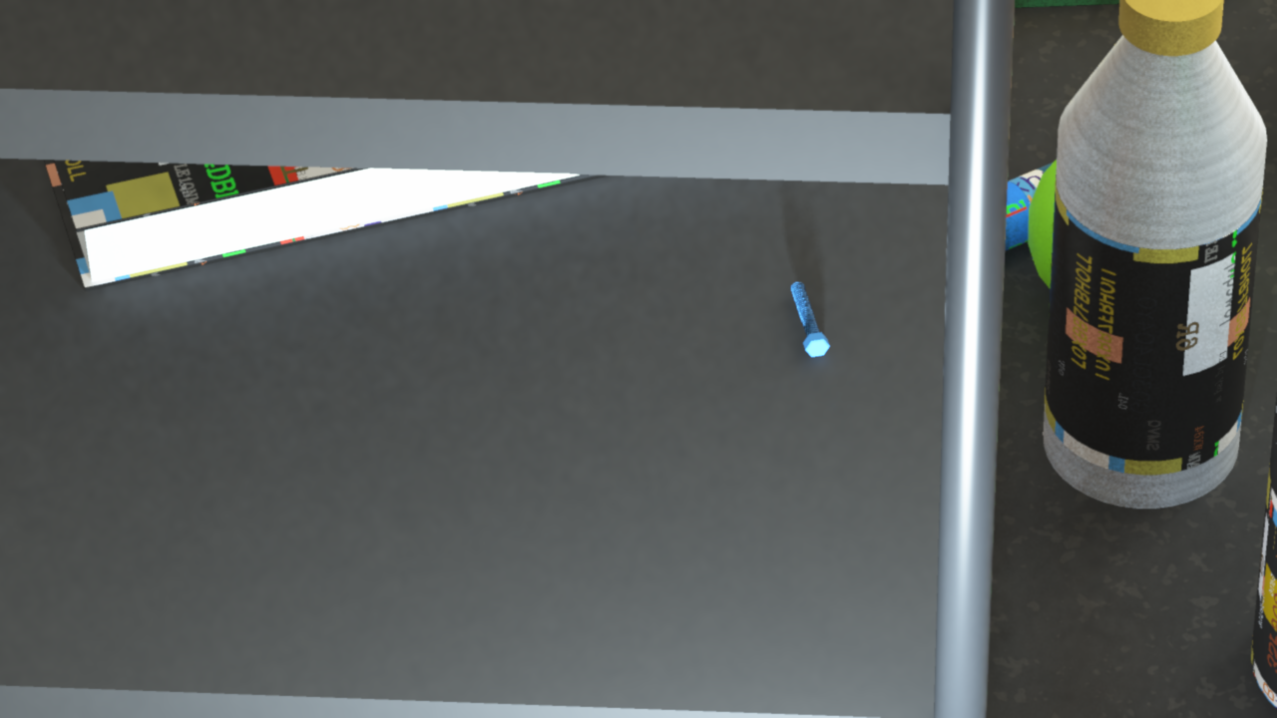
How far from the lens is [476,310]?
0.99m

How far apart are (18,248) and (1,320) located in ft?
0.08

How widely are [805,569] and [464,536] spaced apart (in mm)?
72

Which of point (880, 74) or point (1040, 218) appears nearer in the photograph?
point (880, 74)

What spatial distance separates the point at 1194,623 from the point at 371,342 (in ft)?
1.51

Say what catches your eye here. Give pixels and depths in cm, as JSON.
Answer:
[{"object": "bolt", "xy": [808, 320], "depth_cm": 98.3}]

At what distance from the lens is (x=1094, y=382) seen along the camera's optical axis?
4.538 feet

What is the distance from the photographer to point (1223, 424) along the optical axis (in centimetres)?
140.1

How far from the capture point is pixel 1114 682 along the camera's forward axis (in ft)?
4.46

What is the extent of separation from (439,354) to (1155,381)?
440 millimetres

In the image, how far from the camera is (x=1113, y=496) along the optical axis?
1.41 m

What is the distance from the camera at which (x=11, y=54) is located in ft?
2.66

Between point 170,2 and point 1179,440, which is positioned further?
point 1179,440

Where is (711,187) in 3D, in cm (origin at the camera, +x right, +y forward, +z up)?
(1.7, 102.1, 3.9)

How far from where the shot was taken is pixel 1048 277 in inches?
57.30

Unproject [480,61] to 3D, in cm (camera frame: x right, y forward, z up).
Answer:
(-2.8, 80.6, 5.3)

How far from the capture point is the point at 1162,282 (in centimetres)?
134.6

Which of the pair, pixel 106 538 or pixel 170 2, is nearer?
pixel 170 2
